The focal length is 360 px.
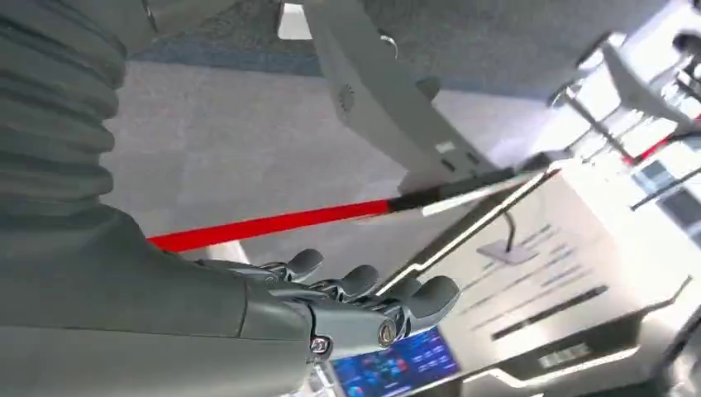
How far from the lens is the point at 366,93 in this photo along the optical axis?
3.743 feet

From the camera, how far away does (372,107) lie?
3.785ft

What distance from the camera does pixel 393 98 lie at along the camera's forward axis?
1.145 metres
